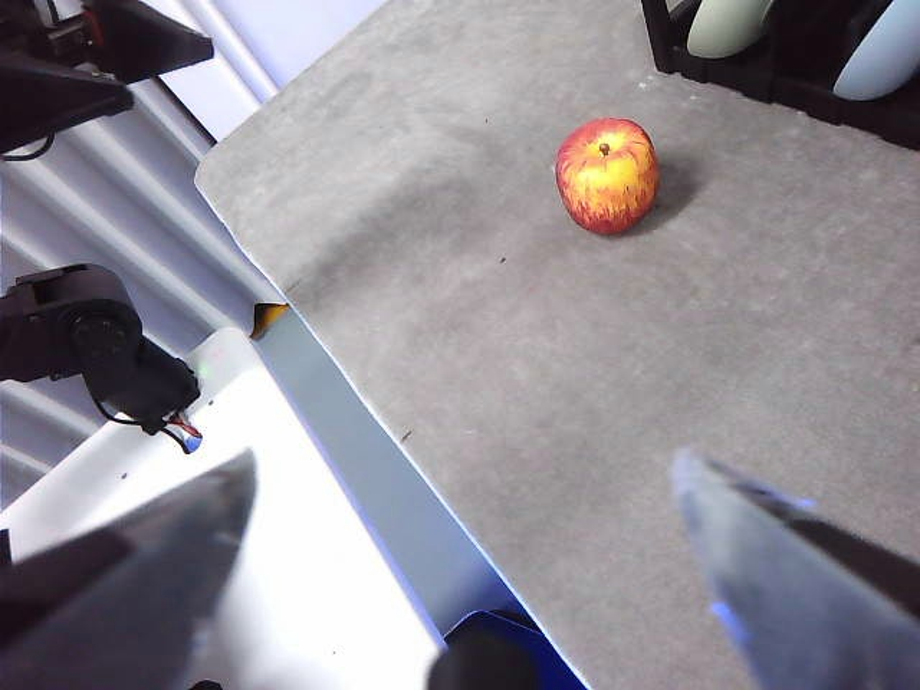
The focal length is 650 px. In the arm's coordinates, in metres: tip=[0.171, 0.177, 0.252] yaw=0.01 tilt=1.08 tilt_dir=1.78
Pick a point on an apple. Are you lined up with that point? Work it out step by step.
Apple: at (607, 173)
Spot straight below the gripper: below the picture
Offset right in the picture ≈ 0.035 m
Offset up in the picture ≈ 0.292 m
Picture right, in the arm's axes = (cos(yaw), sin(yaw)) = (cos(0.01), sin(0.01)) = (1.000, 0.010)
Picture up, in the arm's axes = (-sin(yaw), cos(yaw)) = (-0.010, 1.000)
Move = offset right × picture right + offset up × picture up = 0.035 × (1.000, 0.010) + 0.292 × (-0.010, 1.000) = (0.032, 0.292) m
Target = tip + move = (0.171, 0.177) + (0.032, 0.292) = (0.203, 0.469) m
Distance to move = √(0.032² + 0.292²) = 0.294 m
Lined up (within 0.02 m)? 0.294 ≥ 0.02, so no
